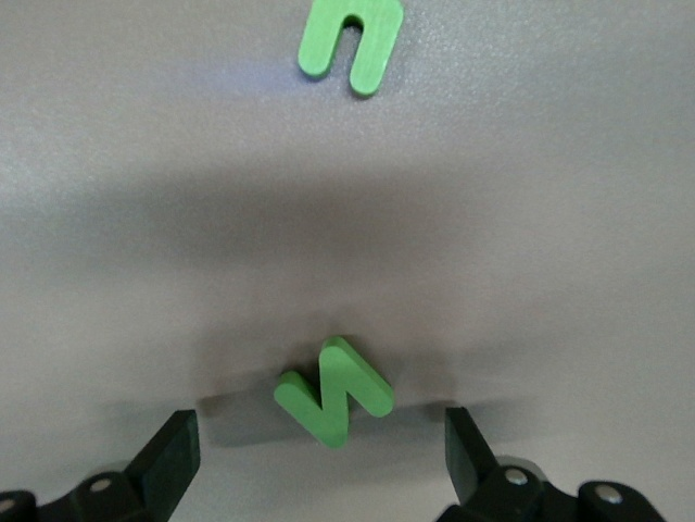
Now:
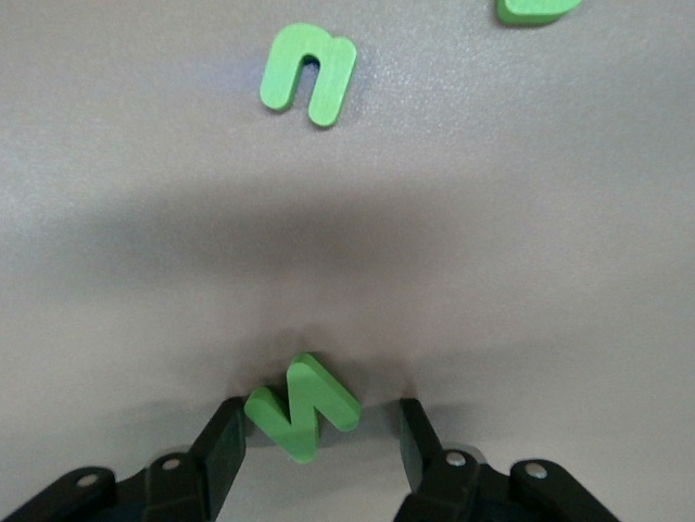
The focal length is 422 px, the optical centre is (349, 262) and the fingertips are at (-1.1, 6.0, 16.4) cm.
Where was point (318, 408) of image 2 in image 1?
[351, 393]
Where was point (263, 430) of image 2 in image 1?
[292, 415]
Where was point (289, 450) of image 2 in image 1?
[319, 436]
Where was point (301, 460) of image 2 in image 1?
[330, 446]
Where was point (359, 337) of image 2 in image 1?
[394, 320]
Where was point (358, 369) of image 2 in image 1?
[393, 353]
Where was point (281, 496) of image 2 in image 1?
[308, 482]
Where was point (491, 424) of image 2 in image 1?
[529, 419]
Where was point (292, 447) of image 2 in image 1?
[322, 433]
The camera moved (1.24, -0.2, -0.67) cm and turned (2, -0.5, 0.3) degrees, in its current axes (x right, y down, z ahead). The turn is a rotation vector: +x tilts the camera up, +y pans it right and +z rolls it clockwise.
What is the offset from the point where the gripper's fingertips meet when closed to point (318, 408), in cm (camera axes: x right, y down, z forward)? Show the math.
Match in image 1: (351, 393)
Lens distortion: small
Corrected for the turn = (351, 393) rotated by (-2, 0.5, -0.3) degrees = (355, 409)
Parallax in x = 355 - 318 = 37 px
Pixels from centre = 355 - 349 = 6 px
Depth = (focal length * move right - pixels from centre * move ahead) / parallax = (422 * 1.24 - 6 * (-0.67)) / 37 = (523.28 - (-4.02)) / 37 = 527.3 / 37 = 14.3 cm
Right of the camera = (x - centre x) * depth / focal length = (318 - 349) * 14.3 / 422 = -1.1 cm
Down from the camera = (y - centre y) * depth / focal length = (408 - 262) * 14.3 / 422 = 4.9 cm
Offset = (right, down, depth) - fingertips = (-1.1, 4.9, 14.3) - (-1.1, 6.0, 16.4) = (0.0, -1.1, -2.1) cm
Between the fingers? maybe
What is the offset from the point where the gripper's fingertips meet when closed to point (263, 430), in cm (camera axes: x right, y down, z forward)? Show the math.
Match in image 1: (292, 415)
Lens distortion: small
Corrected for the turn = (292, 415) rotated by (-2, 0.5, -0.3) degrees = (296, 432)
Parallax in x = 296 - 263 = 33 px
Pixels from centre = 296 - 349 = -53 px
Depth = (focal length * move right - pixels from centre * move ahead) / parallax = (422 * 1.24 - (-53) * (-0.67)) / 33 = (523.28 - 35.51) / 33 = 487.77 / 33 = 14.8 cm
Right of the camera = (x - centre x) * depth / focal length = (263 - 349) * 14.8 / 422 = -3.0 cm
Down from the camera = (y - centre y) * depth / focal length = (430 - 262) * 14.8 / 422 = 5.9 cm
Offset = (right, down, depth) - fingertips = (-3.0, 5.9, 14.8) - (-1.1, 6.0, 16.4) = (-1.9, -0.1, -1.6) cm
Between the fingers? yes
